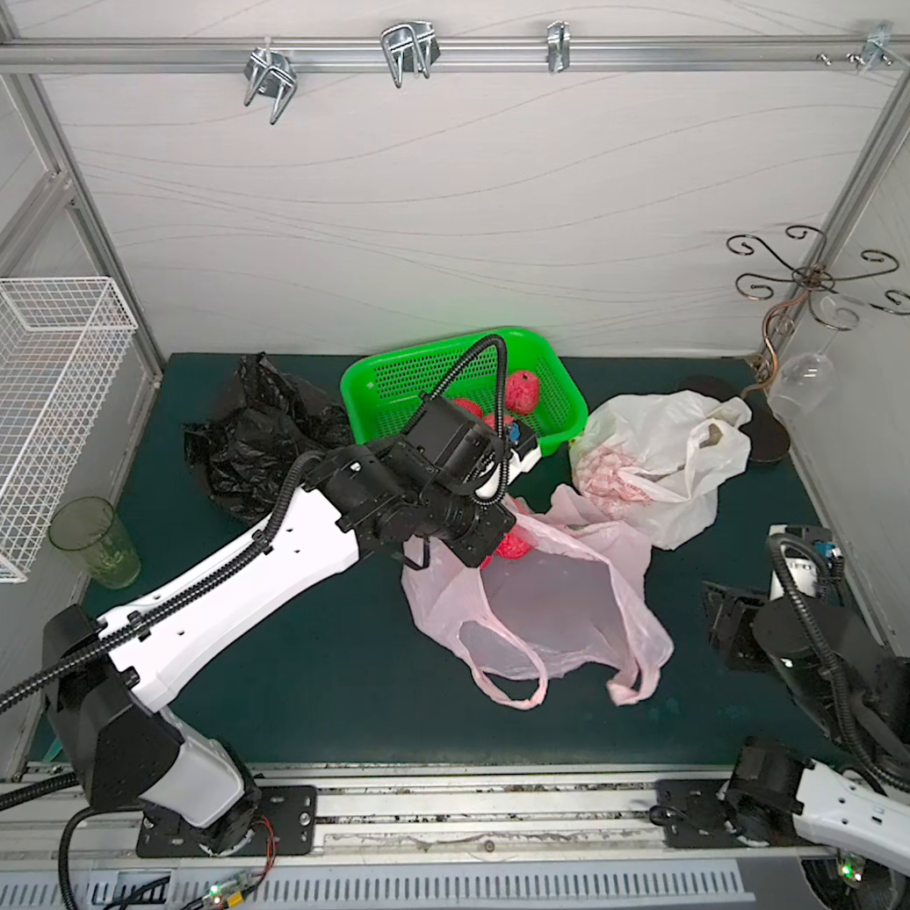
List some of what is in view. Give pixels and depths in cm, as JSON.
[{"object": "black plastic bag", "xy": [248, 449], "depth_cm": 97.7}, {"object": "clear glass on stand", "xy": [806, 377], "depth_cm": 89.6}, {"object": "aluminium crossbar rail", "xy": [888, 51], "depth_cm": 76.8}, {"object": "metal bracket", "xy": [878, 47], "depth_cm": 78.3}, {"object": "small metal hook", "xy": [559, 55], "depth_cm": 80.3}, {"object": "bronze curled hook stand", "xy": [806, 263], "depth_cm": 109.7}]
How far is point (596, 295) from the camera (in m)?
1.202
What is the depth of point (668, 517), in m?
0.949
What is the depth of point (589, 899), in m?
0.708
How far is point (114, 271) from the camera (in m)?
1.079
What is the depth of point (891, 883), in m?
0.714
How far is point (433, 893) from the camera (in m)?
0.707
